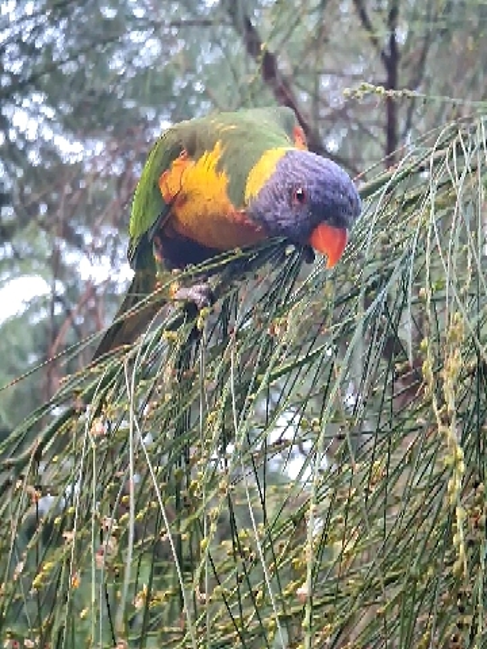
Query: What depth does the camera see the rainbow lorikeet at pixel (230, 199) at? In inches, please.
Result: Around 34 inches
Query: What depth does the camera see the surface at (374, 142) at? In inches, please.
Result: Around 48 inches
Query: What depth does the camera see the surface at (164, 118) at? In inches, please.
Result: Around 48 inches
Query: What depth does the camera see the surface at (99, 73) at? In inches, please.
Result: Around 46 inches
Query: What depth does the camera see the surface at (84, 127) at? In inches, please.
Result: Around 47 inches
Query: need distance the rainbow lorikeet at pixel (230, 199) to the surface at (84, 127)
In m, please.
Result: Around 0.37 meters
